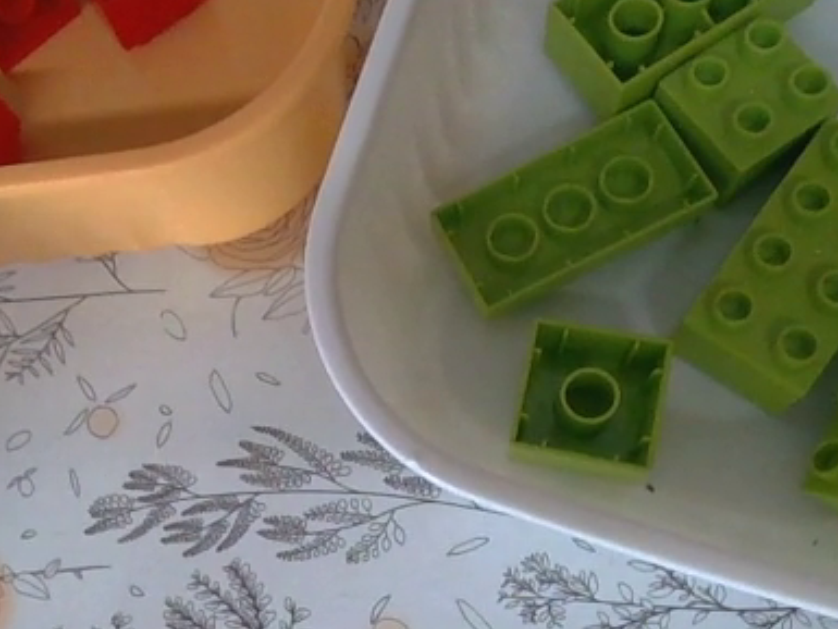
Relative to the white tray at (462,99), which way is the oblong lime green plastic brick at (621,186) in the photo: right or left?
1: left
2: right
2: right
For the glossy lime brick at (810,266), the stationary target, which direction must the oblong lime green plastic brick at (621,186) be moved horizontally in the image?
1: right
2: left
1: right
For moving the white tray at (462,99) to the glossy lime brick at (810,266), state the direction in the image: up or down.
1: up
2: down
2: down
